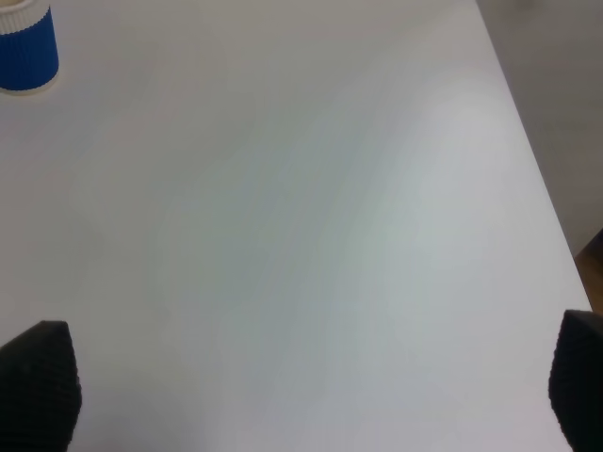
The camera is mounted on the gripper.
**Question:** Which way should I jog the tool to line it up with the blue ribbed cup at 25,49, left or right?
(a) left (b) right
**Answer:** (a) left

**Question:** what's the forward distance to the blue ribbed cup at 25,49 from the fingertips along the tool axis
(a) 0.297 meters (b) 0.489 meters
**Answer:** (a) 0.297 meters

**Question:** In the wrist cam, what up/down offset separates the end effector's pointing axis from the blue ribbed cup at 25,49?
(a) 0.039 meters down (b) 0.039 meters up
**Answer:** (b) 0.039 meters up

